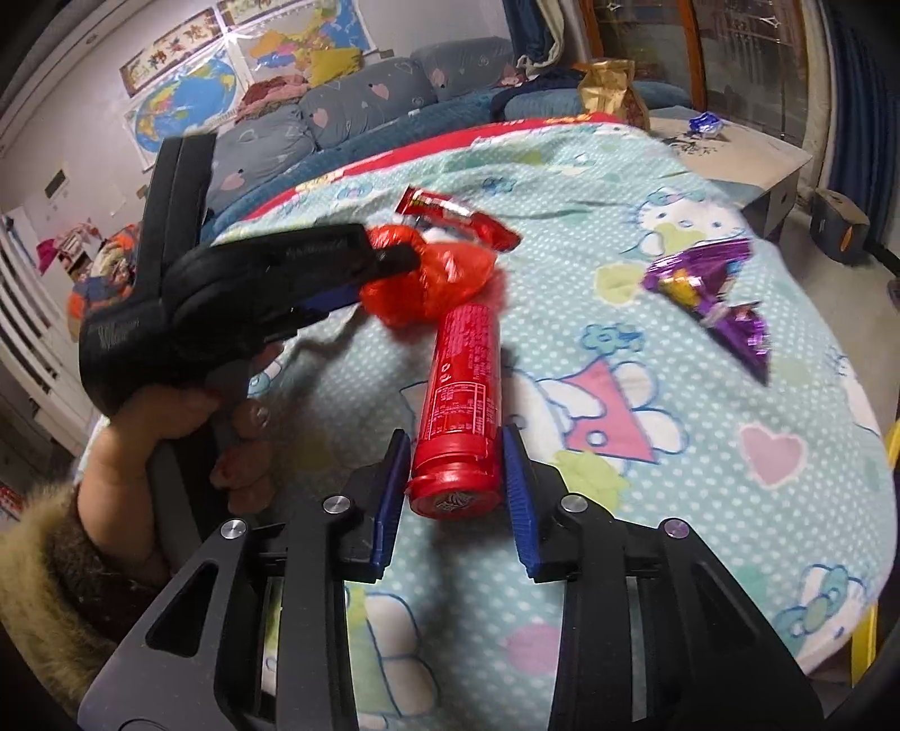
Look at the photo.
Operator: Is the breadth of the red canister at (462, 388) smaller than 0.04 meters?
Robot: Yes.
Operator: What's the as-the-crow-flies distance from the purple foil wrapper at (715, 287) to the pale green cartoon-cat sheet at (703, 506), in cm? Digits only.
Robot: 9.9
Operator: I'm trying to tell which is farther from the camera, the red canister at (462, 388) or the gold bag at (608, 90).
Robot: gold bag
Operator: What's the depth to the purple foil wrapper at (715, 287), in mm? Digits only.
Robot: 126
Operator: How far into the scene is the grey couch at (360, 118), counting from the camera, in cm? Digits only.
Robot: 199.3
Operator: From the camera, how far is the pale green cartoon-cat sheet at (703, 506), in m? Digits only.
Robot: 0.093
